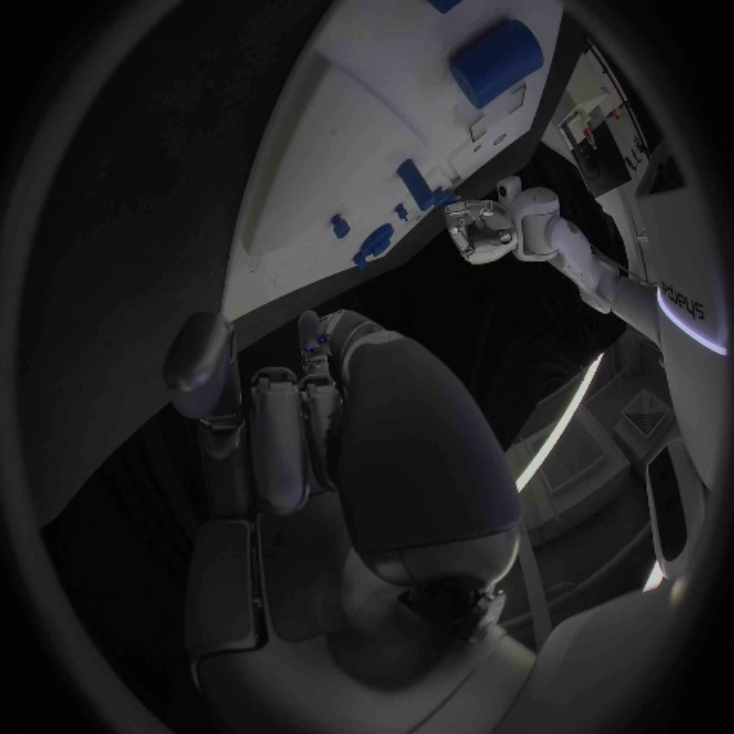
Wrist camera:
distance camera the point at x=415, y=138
Around 11 cm
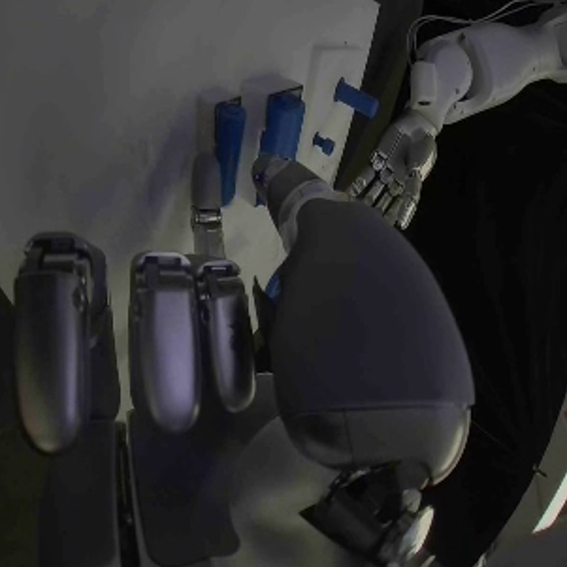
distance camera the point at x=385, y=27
Around 27 cm
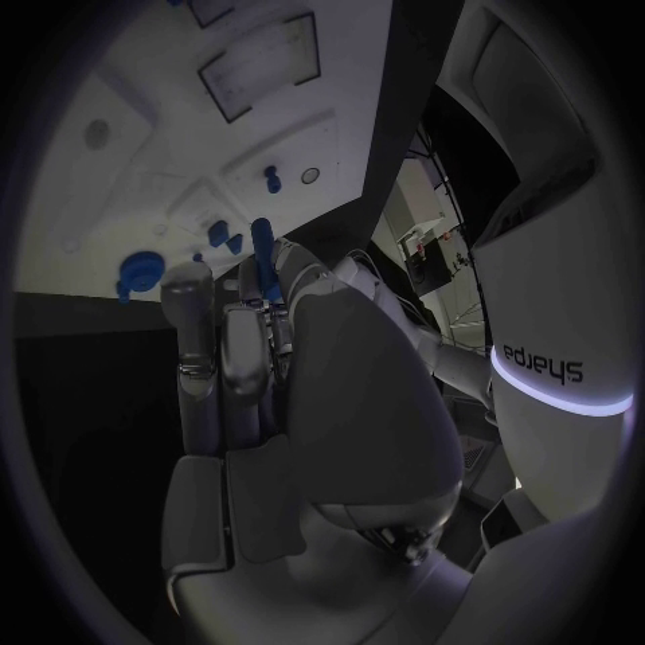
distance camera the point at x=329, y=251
Around 45 cm
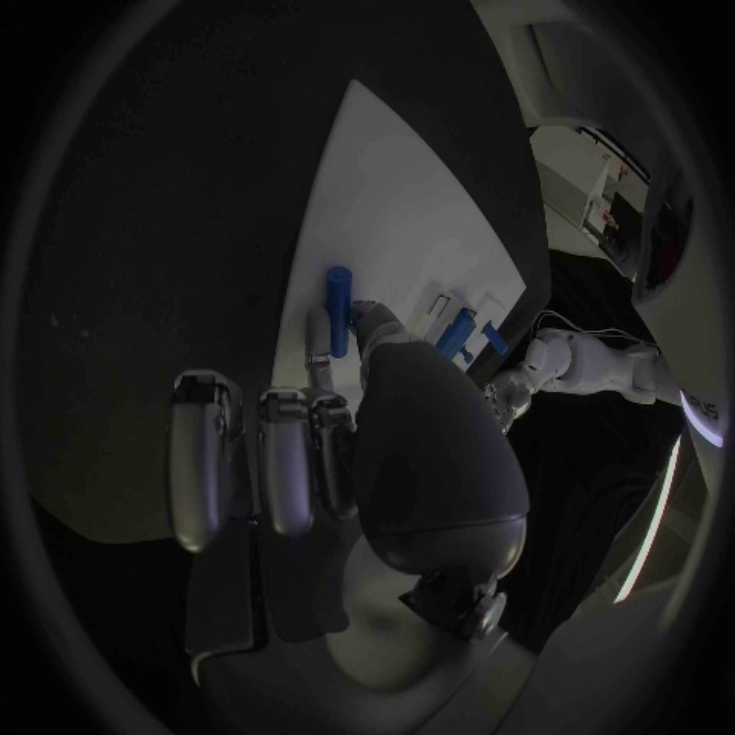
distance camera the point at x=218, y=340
Around 10 cm
